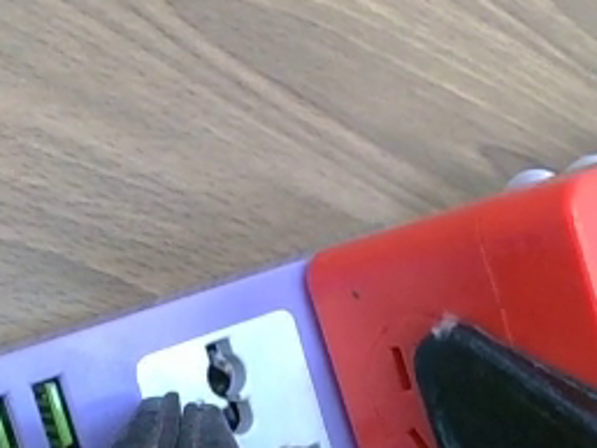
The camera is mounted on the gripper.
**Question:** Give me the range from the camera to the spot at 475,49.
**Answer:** 0.255 m

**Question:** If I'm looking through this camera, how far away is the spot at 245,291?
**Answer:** 0.157 m

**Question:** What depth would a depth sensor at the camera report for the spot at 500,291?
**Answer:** 0.134 m

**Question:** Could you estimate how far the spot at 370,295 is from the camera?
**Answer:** 0.152 m

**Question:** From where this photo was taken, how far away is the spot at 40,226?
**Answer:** 0.175 m

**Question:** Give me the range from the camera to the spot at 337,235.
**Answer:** 0.216 m

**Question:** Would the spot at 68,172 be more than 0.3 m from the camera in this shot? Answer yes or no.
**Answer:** no

